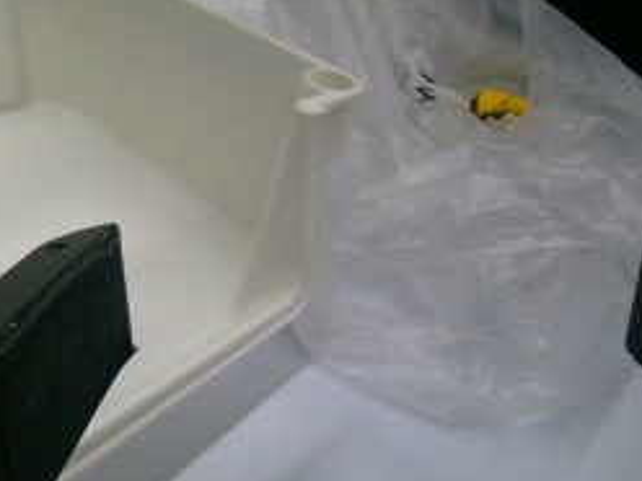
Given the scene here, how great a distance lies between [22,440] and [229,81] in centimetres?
16.5

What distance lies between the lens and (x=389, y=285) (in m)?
0.213

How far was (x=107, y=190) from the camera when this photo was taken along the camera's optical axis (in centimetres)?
23.9

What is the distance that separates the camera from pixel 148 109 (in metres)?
0.246

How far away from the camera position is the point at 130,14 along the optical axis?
23.4 centimetres

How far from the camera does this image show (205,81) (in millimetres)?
218

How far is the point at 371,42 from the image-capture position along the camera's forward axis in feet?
0.769

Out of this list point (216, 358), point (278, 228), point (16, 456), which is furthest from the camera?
point (278, 228)

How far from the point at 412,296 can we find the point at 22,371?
0.160 metres

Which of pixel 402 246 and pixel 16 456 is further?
pixel 402 246

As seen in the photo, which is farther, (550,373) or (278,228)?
(550,373)

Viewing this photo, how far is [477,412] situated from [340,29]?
0.536 ft

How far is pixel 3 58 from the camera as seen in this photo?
10.38 inches

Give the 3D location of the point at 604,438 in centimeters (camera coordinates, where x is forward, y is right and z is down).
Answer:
(18.9, 9.6, 6.7)

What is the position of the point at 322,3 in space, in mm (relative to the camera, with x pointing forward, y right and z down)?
(246, 1, -104)

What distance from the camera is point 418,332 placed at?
20.3cm

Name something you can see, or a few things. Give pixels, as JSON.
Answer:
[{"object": "bag", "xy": [498, 226]}]

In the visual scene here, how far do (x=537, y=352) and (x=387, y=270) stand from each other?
0.063 metres
